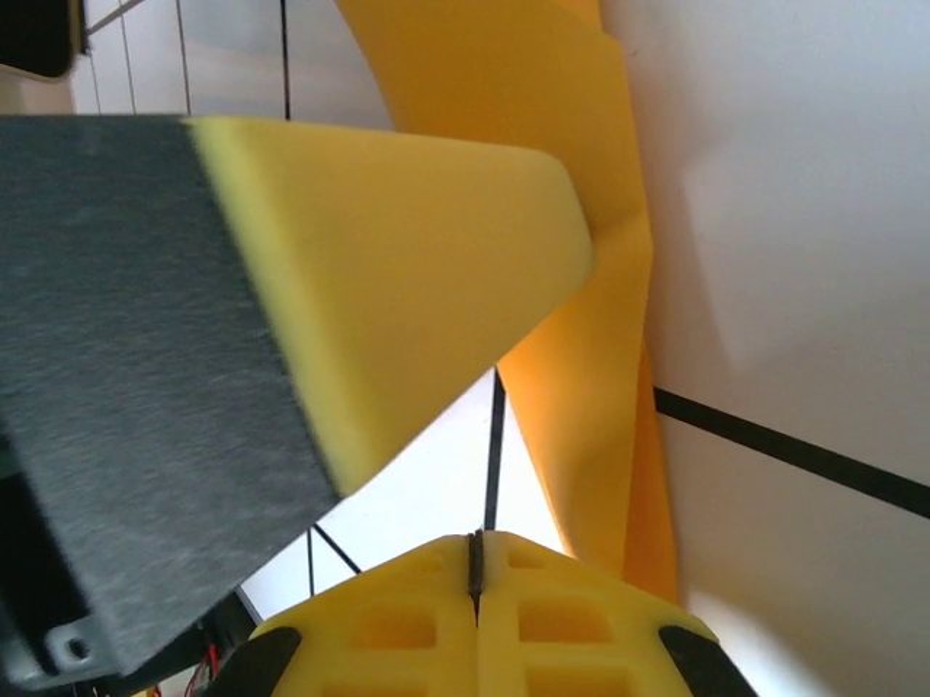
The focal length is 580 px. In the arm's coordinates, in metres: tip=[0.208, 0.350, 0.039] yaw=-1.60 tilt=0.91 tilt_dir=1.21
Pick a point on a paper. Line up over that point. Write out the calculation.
Paper: at (581, 378)
Spot straight below the gripper: (569, 522)
Error right in the picture ≈ 0.004 m
Error up in the picture ≈ 0.028 m
Picture right, in the arm's axes = (cos(yaw), sin(yaw)) = (cos(-1.60), sin(-1.60)) = (-0.029, -1.000)
Picture up, in the arm's axes = (-sin(yaw), cos(yaw)) = (1.000, -0.029)
Move = error right × picture right + error up × picture up = 0.004 × (-0.029, -1.000) + 0.028 × (1.000, -0.029) = (0.028, -0.005) m
Goal = tip + move = (0.208, 0.350) + (0.028, -0.005) = (0.236, 0.345) m
Length of the move = √(0.028² + (-0.005)²) = 0.028 m
Lined up to begin with (within 0.02 m)? 0.028 ≥ 0.02, so no
